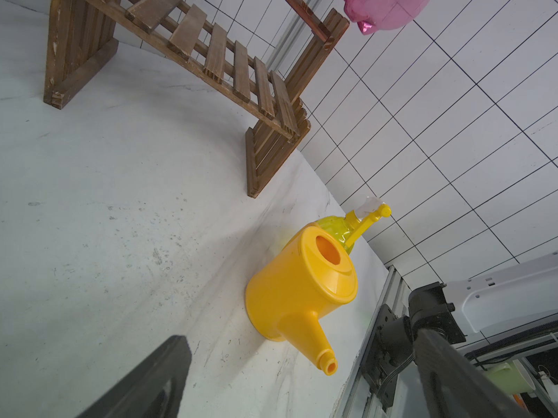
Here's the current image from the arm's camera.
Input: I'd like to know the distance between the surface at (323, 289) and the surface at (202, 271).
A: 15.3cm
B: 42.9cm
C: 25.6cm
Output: A
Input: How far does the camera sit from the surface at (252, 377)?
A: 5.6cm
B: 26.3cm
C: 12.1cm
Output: B
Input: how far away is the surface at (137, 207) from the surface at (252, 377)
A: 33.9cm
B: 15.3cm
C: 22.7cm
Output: C
